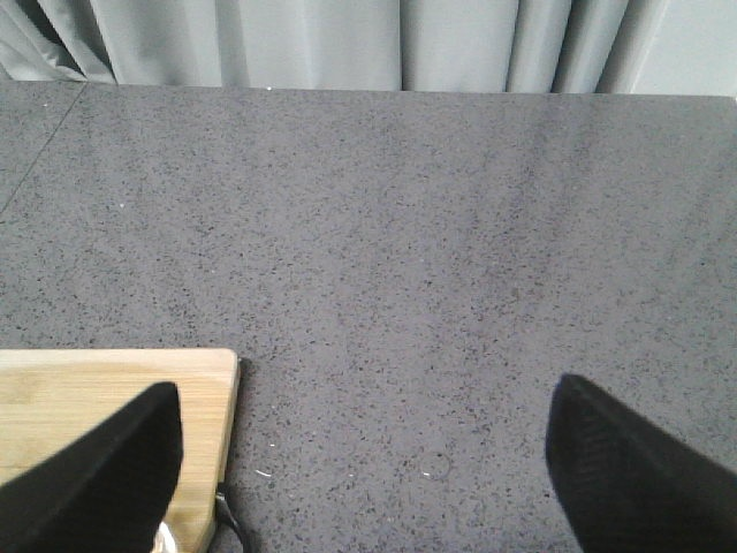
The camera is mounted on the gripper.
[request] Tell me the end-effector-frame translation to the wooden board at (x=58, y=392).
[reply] left 17.6 cm, down 11.0 cm, forward 18.1 cm
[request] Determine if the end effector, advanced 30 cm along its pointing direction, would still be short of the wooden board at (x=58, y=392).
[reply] no
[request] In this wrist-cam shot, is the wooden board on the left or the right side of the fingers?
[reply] left
